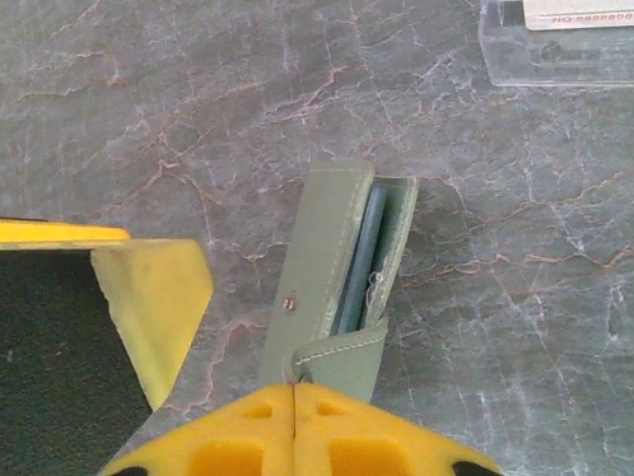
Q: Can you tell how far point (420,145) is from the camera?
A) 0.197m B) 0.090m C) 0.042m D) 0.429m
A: A)
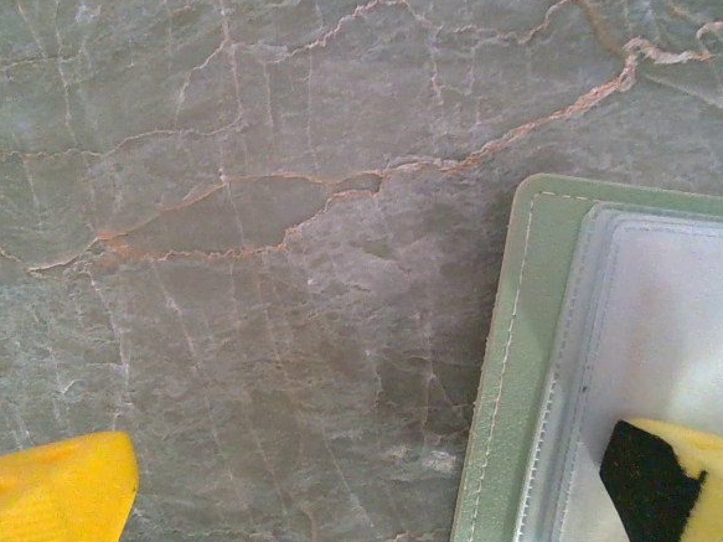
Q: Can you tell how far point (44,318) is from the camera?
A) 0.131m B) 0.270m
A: A)
